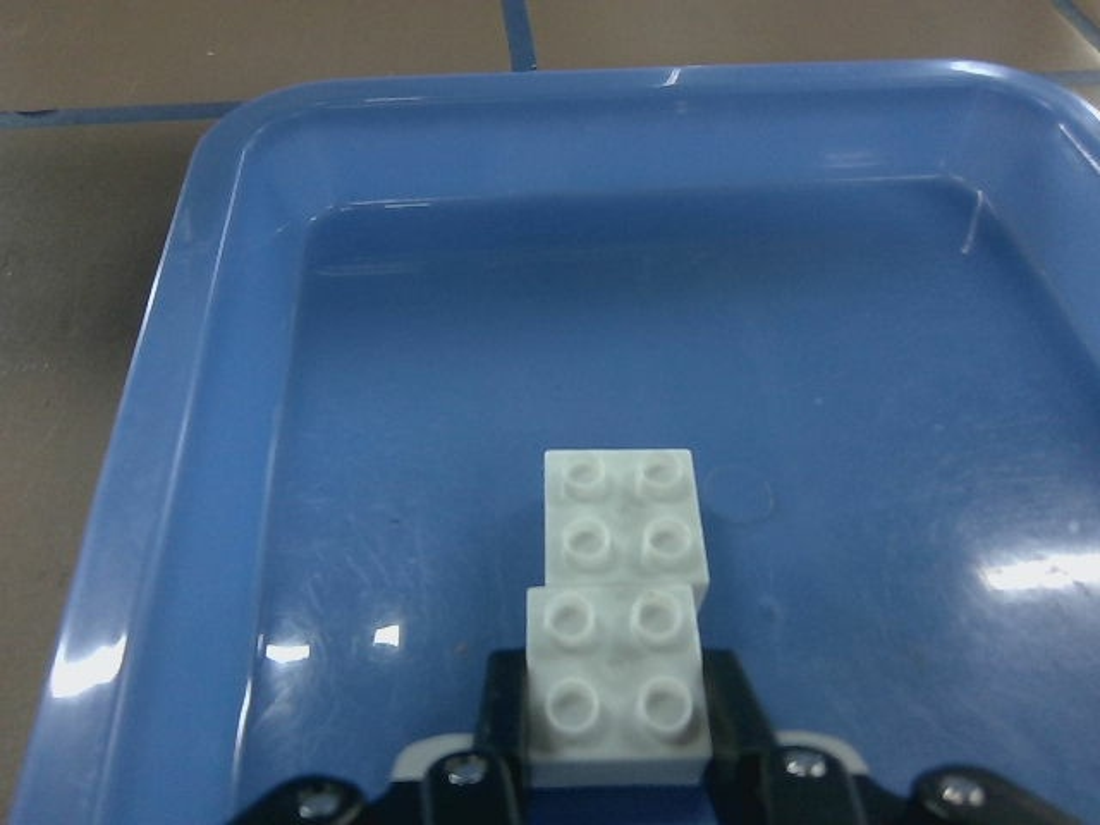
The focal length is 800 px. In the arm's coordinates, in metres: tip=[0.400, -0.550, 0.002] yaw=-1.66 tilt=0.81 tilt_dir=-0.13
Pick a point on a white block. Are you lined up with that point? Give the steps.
White block: pixel (624, 523)
Going straight down, the gripper lands at: (612, 700)
Error right in the image ≈ 0.001 m
Error up in the image ≈ 0.028 m
Image right, in the arm's axes = (cos(yaw), sin(yaw)) = (cos(-1.66), sin(-1.66)) = (-0.089, -0.996)
Image up, in the arm's axes = (-sin(yaw), cos(yaw)) = (0.996, -0.089)
Move = error right * image right + error up * image up = 0.001 * (-0.089, -0.996) + 0.028 * (0.996, -0.089) = (0.028, -0.003) m
Target = tip + move = (0.400, -0.550) + (0.028, -0.003) = (0.428, -0.553) m
Distance to move = sqrt(0.028^2 + (-0.003)^2) = 0.028 m
Lined up (within 0.02 m)? 0.028 >= 0.02, so no
